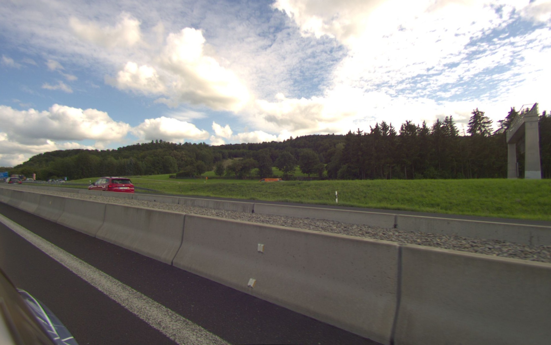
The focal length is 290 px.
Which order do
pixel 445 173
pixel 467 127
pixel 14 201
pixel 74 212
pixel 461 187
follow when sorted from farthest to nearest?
pixel 467 127
pixel 445 173
pixel 461 187
pixel 14 201
pixel 74 212

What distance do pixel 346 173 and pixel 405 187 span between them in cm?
5189

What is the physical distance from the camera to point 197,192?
37554mm

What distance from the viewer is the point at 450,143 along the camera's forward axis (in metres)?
71.0

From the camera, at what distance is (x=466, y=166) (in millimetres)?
70156

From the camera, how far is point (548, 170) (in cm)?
7094

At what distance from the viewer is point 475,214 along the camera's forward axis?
1478 centimetres

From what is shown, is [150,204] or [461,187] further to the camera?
[461,187]

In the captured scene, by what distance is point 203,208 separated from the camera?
8510 millimetres

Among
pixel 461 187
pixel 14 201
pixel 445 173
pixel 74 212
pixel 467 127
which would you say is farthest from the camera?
pixel 467 127

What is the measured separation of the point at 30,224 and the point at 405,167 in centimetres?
8182

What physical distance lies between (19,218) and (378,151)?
252 ft

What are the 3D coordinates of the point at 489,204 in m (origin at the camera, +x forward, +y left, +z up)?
(17.14, -13.05, -1.93)

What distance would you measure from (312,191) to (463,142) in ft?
217

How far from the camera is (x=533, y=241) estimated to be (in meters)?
3.84

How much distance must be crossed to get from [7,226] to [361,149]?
73.3 meters

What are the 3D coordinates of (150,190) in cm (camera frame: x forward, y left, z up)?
(1746, 736, -114)

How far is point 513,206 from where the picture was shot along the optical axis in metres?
16.5

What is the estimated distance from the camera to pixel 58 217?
9.29m

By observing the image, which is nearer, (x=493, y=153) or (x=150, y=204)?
(x=150, y=204)

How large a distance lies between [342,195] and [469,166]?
65.8 meters

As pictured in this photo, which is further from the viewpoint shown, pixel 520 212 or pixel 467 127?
pixel 467 127

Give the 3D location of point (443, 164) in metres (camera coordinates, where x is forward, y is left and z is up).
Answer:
(72.25, -43.45, 1.77)
